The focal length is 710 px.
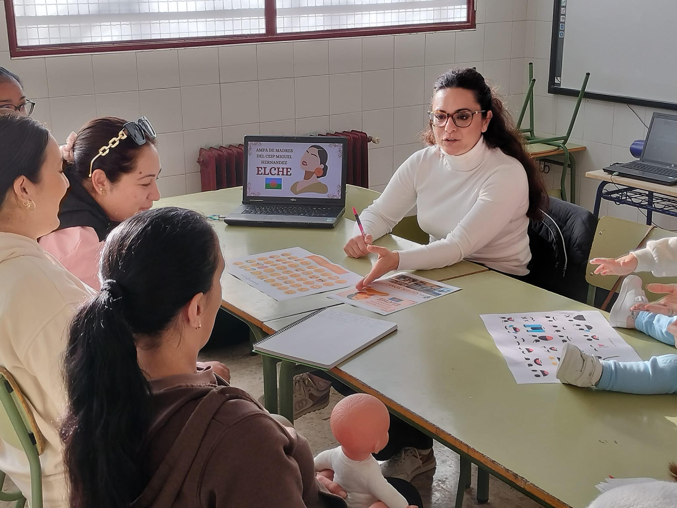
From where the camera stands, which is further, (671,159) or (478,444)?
(671,159)

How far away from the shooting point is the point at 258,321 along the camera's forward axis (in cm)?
193

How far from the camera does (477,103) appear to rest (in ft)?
8.41

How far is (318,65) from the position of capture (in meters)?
4.53

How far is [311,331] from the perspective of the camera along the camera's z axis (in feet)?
6.02

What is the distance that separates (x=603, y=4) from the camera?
484 cm

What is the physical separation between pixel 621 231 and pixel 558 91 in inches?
128

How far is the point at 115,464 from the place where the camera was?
3.14 ft

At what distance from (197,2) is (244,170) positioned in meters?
1.60

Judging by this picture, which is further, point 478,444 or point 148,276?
point 478,444

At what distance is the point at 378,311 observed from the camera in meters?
1.96

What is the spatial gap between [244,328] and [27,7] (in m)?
1.95

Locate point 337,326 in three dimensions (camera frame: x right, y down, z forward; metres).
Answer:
(0.00, 0.19, 1.86)

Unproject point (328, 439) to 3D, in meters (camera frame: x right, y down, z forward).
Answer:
(-0.04, 0.71, 2.72)

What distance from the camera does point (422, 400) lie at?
4.91 feet

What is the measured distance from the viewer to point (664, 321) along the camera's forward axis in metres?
1.74

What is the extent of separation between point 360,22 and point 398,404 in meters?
3.73

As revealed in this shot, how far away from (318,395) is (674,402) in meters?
1.31

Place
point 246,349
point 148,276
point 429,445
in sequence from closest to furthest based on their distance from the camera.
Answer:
point 148,276 → point 429,445 → point 246,349

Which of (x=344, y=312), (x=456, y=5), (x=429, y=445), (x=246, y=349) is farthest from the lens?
(x=456, y=5)

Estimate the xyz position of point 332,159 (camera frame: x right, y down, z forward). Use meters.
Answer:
(-0.02, -0.39, 2.93)

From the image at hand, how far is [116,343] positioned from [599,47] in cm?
476
